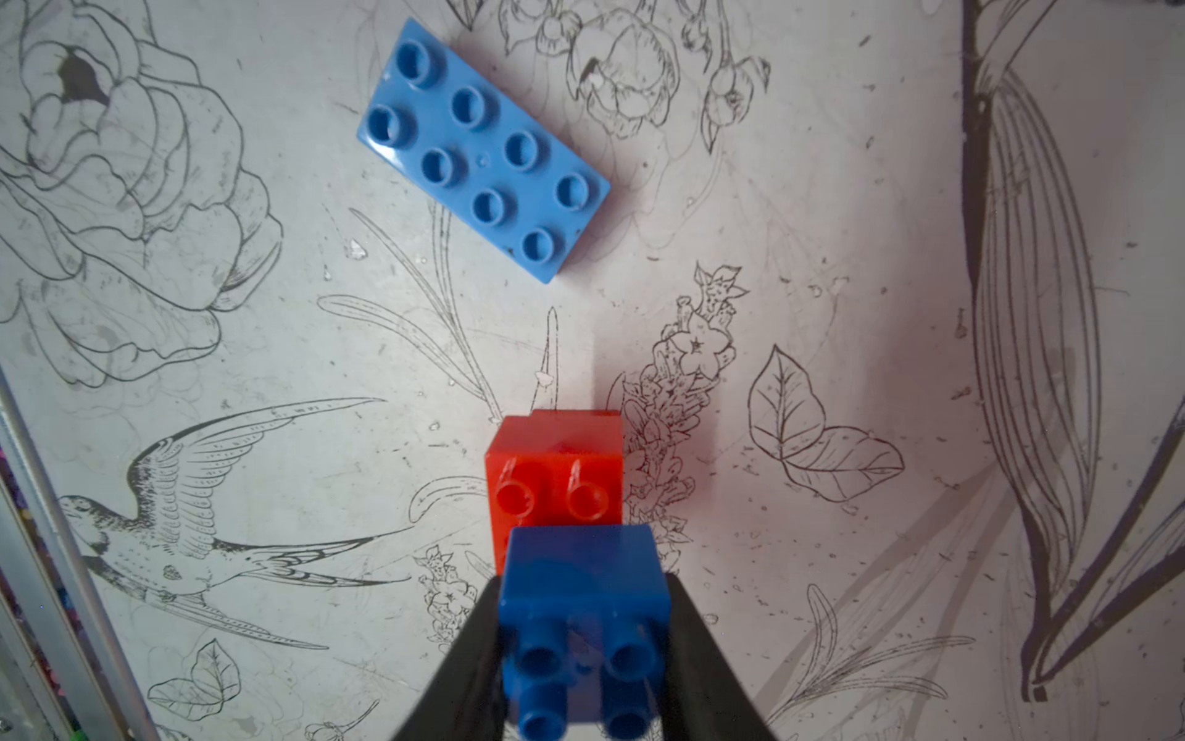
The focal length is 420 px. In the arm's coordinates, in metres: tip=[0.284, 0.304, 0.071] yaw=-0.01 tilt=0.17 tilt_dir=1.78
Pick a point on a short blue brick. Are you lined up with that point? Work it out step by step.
Short blue brick: at (442, 125)
Spot straight below the gripper: (584, 601)
Gap right in the picture ≈ -0.040 m
Gap up in the picture ≈ 0.100 m
Picture right, in the arm's axes = (cos(yaw), sin(yaw)) = (cos(-0.01), sin(-0.01)) = (1.000, -0.010)
Picture up, in the arm's axes = (-sin(yaw), cos(yaw)) = (0.010, 1.000)
Move = gap right × picture right + gap up × picture up = -0.040 × (1.000, -0.010) + 0.100 × (0.010, 1.000) = (-0.039, 0.100) m
Target = tip + move = (0.284, 0.304) + (-0.039, 0.100) = (0.245, 0.404) m
Distance to move = √((-0.039)² + 0.100²) = 0.107 m
Lined up (within 0.02 m)? 0.107 ≥ 0.02, so no
